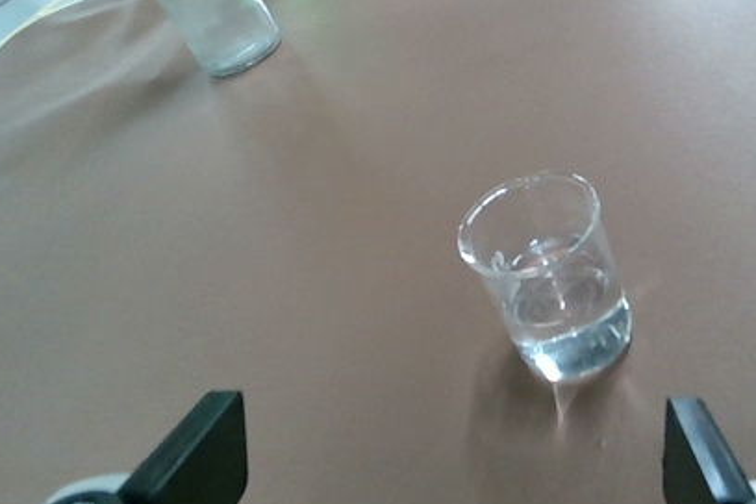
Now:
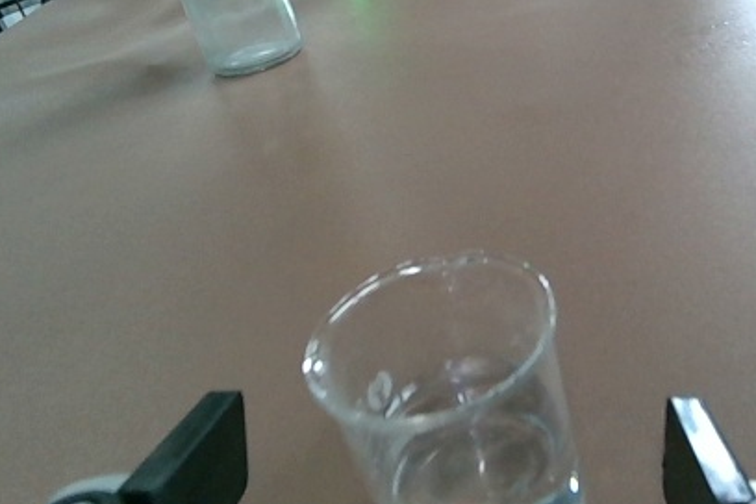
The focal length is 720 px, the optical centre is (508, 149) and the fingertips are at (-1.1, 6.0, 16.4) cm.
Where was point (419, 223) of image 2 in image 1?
[438, 173]
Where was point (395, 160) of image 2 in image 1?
[405, 120]
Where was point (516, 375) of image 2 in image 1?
[579, 242]
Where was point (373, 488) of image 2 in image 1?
[504, 315]
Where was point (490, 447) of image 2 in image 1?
[565, 288]
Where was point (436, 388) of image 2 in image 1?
[528, 257]
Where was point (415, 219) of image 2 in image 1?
[434, 171]
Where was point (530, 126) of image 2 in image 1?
[504, 70]
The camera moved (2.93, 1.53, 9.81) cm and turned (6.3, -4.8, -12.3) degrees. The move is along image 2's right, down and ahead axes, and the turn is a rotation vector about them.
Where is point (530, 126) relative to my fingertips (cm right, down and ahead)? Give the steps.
In image 1: (504, 70)
Lens distortion: small
Without the rotation = (504, 70) rotated by (-6.3, 4.8, 12.3) degrees = (572, 156)
Parallax in x = 572 − 530 = 42 px
Pixels from centre = 572 − 508 = 64 px
Depth = (focal length × move right − pixels from centre × move ahead) / parallax = (720 × 2.93 − 64 × 9.81) / 42 = (2109.6 − 627.84) / 42 = 1481.76 / 42 = 35.3 cm
Right of the camera = (x − centre x) × depth / focal length = (530 − 508) × 35.3 / 720 = 1.1 cm
Down from the camera = (y − centre y) × depth / focal length = (126 − 149) × 35.3 / 720 = -1.1 cm
From the fingertips = (right, down, depth) − fingertips = (1.1, -1.1, 35.3) − (-1.1, 6.0, 16.4) = (2.2, -7.1, 18.9) cm
Between the fingers? no
